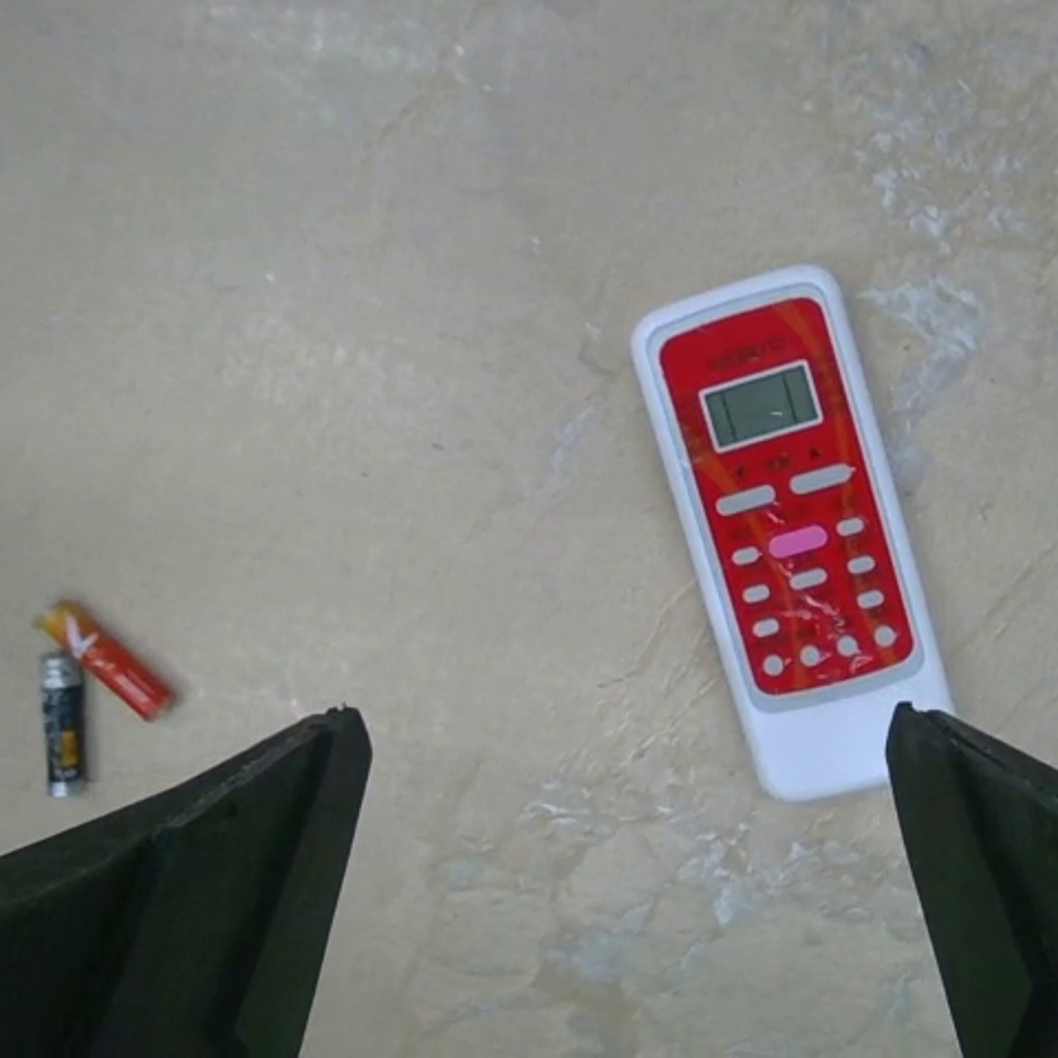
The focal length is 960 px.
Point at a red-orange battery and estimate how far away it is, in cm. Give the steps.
Pixel: (67, 622)
Edge pixels: (50, 608), (162, 710)
Span in pixels = sqrt((162 - 50)^2 + (710 - 608)^2) = 151 px
Real span ≈ 4.3 cm
Distance = focal length * real span / span in pixels = 960 * 4.3 / 151 = 27.3 cm
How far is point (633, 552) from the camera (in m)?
0.261
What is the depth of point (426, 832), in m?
0.277
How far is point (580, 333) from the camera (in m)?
0.255
